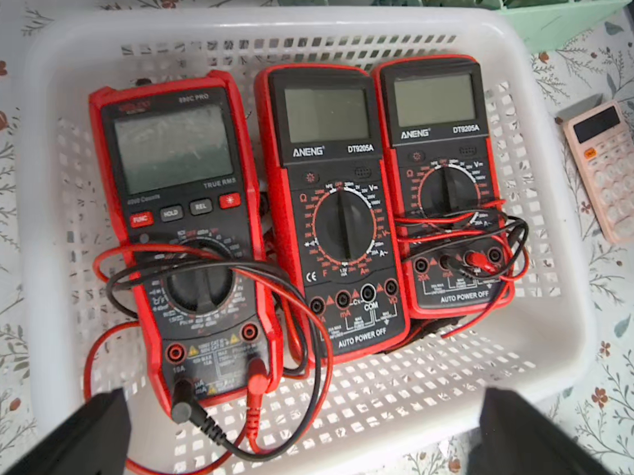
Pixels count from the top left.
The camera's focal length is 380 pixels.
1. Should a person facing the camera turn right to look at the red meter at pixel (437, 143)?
No.
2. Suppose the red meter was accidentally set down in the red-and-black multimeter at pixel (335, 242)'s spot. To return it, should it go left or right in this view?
Right.
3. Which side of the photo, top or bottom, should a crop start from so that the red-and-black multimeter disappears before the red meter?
Bottom.
